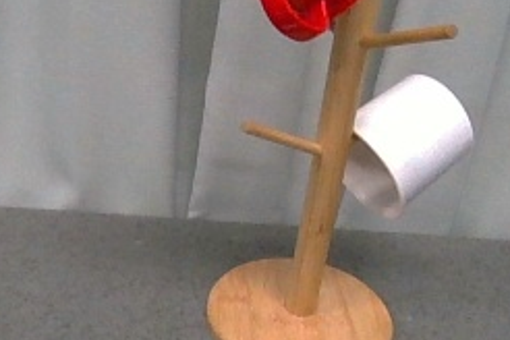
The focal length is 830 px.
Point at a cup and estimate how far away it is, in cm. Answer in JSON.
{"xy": [411, 131], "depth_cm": 49.9}
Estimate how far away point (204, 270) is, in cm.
64.0
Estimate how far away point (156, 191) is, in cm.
69.0
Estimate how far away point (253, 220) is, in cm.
70.4
